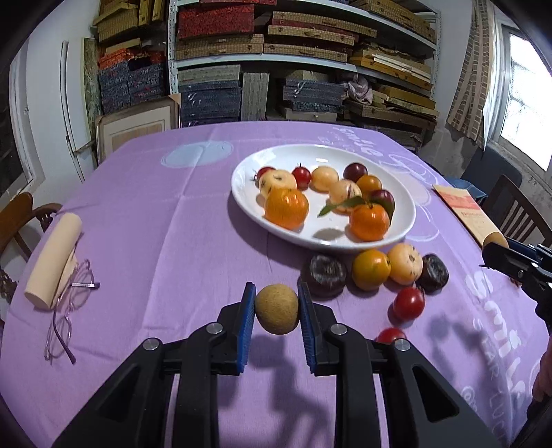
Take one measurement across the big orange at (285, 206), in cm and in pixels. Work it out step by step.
Real size ≈ 4.5 cm
Edge pixels: (266, 198), (306, 215)
Apparent size = √((306 - 266)² + (215 - 198)²) = 43 px
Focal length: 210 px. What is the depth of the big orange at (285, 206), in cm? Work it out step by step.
Distance = focal length × real size / apparent size = 210 × 4.5 / 43 = 22.0 cm
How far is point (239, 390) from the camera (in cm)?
12.4
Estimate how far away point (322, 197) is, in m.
0.291
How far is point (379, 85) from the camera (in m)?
1.136
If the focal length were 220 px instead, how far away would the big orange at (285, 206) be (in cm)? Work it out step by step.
Distance = focal length × real size / apparent size = 220 × 4.5 / 43 = 23.0 cm
